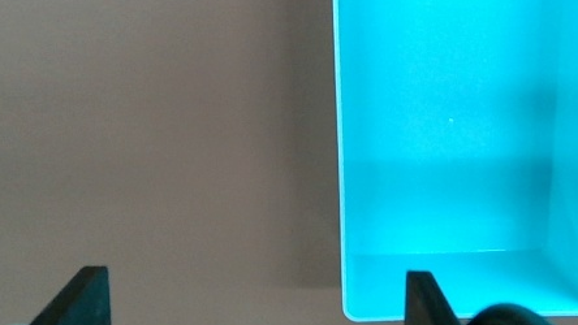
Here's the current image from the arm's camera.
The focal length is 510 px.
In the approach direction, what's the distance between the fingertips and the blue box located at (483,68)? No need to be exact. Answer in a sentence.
Projected onto the approach axis, the distance from the fingertips to the blue box located at (483,68) comes to 0.35 metres.
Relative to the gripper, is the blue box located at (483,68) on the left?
no
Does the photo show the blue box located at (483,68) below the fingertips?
No.
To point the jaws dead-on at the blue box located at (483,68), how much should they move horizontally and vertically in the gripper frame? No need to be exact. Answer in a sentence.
In the gripper's own frame, pointing the fingers straight at the blue box located at (483,68) calls for a shift of 0.20 metres right and 0.05 metres up.
